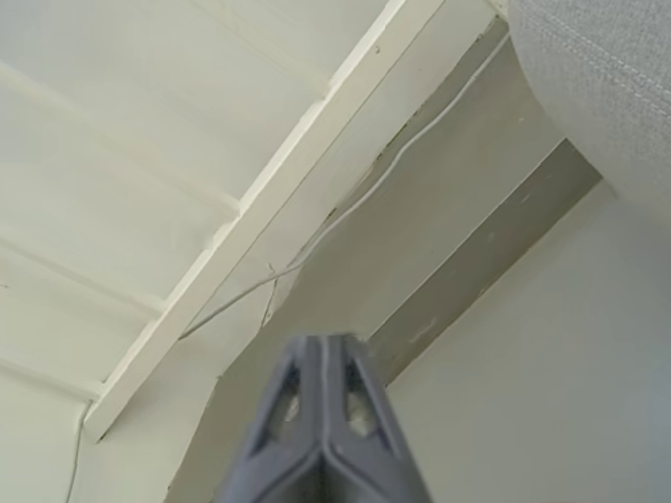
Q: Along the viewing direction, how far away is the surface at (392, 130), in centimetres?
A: In this image, the depth of the surface at (392, 130) is roughly 100.7 centimetres.
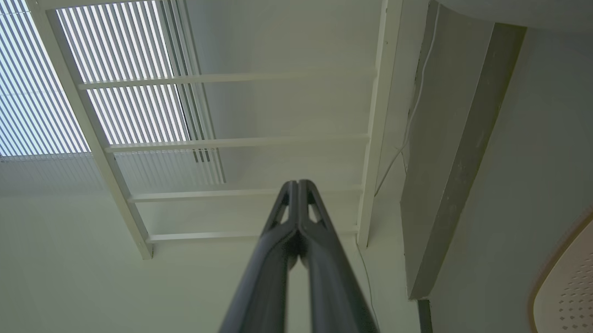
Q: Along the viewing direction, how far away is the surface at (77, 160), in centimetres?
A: In this image, the depth of the surface at (77, 160) is roughly 102.4 centimetres.
